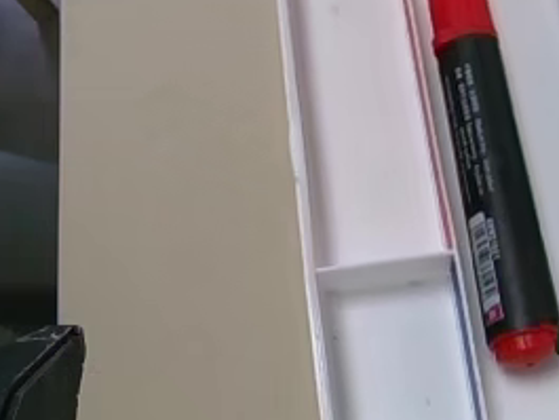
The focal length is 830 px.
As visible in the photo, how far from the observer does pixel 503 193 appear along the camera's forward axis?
0.215m

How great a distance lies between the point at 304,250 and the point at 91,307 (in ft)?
0.207

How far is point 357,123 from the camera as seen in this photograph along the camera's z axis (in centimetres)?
24.8

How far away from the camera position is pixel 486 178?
0.218 meters

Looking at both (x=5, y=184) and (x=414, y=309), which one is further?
(x=5, y=184)

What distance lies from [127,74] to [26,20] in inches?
43.79

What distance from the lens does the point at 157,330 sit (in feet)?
0.748

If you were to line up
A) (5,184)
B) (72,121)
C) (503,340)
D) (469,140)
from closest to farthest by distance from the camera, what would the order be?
(503,340)
(469,140)
(72,121)
(5,184)

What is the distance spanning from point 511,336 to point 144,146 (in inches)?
4.87

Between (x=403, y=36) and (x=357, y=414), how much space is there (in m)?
0.118

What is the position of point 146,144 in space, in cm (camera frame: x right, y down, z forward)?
(-4.1, -2.0, 25.8)

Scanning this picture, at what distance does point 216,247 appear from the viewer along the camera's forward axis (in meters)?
0.238

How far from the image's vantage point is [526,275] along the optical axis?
20.4 cm

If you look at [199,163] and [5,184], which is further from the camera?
[5,184]

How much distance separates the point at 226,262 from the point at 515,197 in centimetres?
8.0

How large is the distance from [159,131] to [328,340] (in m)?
0.088

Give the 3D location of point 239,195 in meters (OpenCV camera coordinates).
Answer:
(-0.012, -0.004, 0.245)

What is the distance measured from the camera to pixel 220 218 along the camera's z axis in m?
0.242

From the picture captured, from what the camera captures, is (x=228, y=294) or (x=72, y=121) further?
(x=72, y=121)

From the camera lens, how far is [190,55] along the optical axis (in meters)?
0.271

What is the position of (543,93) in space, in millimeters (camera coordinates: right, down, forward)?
(74, -32, 240)

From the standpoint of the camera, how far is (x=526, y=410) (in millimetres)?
199

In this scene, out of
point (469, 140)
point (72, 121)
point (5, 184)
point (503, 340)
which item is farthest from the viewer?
point (5, 184)
